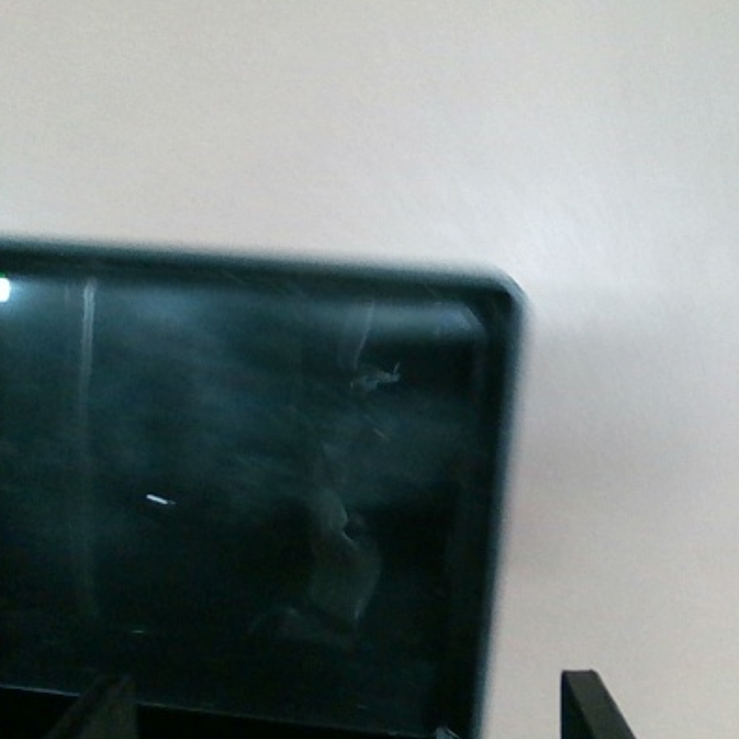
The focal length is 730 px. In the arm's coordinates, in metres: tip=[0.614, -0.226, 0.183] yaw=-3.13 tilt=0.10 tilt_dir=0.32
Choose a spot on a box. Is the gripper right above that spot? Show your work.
Box: at (208, 476)
Spot straight below the gripper: (405, 495)
Offset right in the image ≈ -0.095 m
Offset up in the image ≈ 0.008 m
Image right, in the arm's axes = (cos(yaw), sin(yaw)) = (cos(-3.13), sin(-3.13)) = (-1.000, -0.012)
Image up, in the arm's axes = (-sin(yaw), cos(yaw)) = (0.012, -1.000)
Move = offset right * image right + offset up * image up = -0.095 * (-1.000, -0.012) + 0.008 * (0.012, -1.000) = (0.095, -0.007) m
New position = tip + move = (0.614, -0.226) + (0.095, -0.007) = (0.709, -0.233) m
Distance to move = sqrt(0.095^2 + (-0.007)^2) = 0.095 m
Lined up (within 0.02 m)? 0.095 >= 0.02, so no
